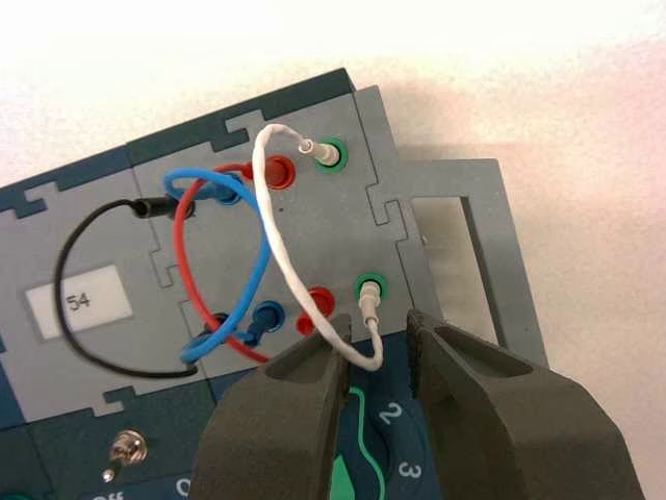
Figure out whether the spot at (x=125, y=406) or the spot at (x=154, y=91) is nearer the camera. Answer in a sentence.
Comparing the spot at (x=154, y=91) with the spot at (x=125, y=406), the nearer to the camera is the spot at (x=125, y=406).
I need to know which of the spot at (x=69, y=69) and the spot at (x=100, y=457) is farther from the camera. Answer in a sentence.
Between the spot at (x=69, y=69) and the spot at (x=100, y=457), the object deeper in the scene is the spot at (x=69, y=69).
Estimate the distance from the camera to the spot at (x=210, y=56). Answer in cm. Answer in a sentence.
The estimated depth of the spot at (x=210, y=56) from the camera is 26.5 cm.
